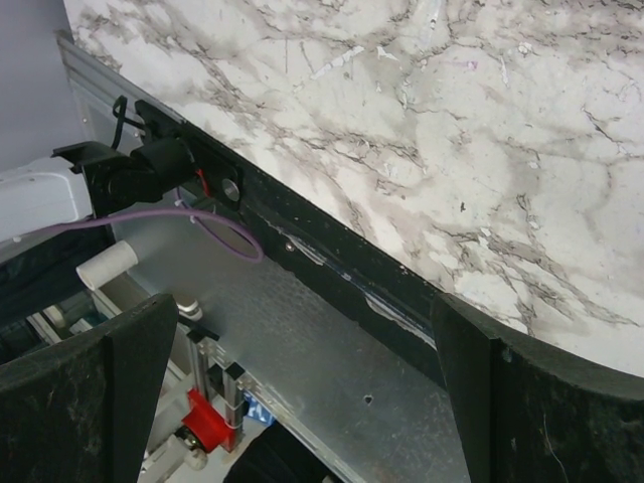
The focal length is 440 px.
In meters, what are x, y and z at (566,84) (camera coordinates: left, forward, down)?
(-0.142, 0.252, -0.092)

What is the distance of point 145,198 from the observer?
0.500m

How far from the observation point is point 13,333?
7.184 ft

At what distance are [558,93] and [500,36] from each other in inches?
1.91

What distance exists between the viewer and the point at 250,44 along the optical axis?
39.9 centimetres

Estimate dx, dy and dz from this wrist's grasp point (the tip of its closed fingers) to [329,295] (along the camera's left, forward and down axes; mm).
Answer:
(-16, 372, 45)

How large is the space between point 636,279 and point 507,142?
123mm

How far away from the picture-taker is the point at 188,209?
62.4 centimetres

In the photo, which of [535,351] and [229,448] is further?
[229,448]

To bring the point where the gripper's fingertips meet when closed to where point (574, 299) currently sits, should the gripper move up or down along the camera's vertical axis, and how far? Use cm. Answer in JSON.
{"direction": "down", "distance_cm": 2.3}

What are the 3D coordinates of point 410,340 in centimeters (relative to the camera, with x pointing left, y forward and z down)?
(-9.4, 46.5, 10.6)

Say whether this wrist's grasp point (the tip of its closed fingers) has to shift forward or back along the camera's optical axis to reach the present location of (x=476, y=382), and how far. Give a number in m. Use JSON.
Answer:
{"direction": "back", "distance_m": 0.041}

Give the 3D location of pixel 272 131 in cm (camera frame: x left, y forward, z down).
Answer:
(5.0, 44.1, -11.1)

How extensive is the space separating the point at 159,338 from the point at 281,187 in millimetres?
359

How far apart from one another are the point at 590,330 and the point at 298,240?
29.9 centimetres

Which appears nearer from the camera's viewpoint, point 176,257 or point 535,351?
point 535,351

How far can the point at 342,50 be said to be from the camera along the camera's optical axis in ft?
1.112

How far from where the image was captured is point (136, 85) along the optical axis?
0.564 m

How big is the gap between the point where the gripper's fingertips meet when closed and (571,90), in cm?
21.3

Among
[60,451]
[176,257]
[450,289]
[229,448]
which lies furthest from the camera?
[229,448]

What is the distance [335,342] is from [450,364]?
45.7 cm

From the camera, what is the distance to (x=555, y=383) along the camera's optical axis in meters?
0.073

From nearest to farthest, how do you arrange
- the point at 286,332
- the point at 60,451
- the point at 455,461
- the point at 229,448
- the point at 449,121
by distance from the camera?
the point at 60,451 < the point at 449,121 < the point at 455,461 < the point at 286,332 < the point at 229,448

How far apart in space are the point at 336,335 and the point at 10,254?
592mm

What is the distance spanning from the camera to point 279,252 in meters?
0.545

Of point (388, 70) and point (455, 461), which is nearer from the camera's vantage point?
point (388, 70)

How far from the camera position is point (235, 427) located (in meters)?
1.036
